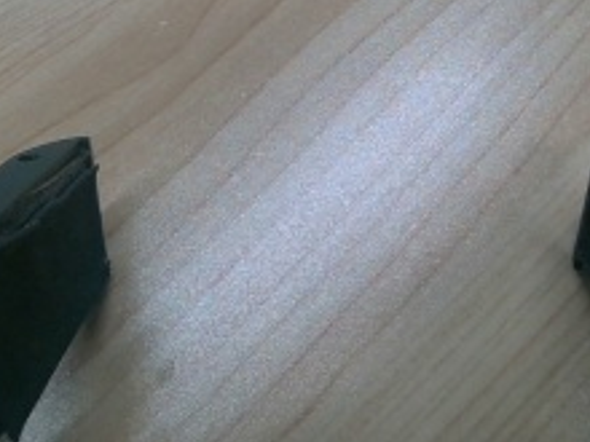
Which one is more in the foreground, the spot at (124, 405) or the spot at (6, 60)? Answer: the spot at (124, 405)
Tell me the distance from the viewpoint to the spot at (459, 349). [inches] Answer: around 3.8 in
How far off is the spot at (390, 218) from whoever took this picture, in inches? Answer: around 4.1 in
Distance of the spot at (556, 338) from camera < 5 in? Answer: yep
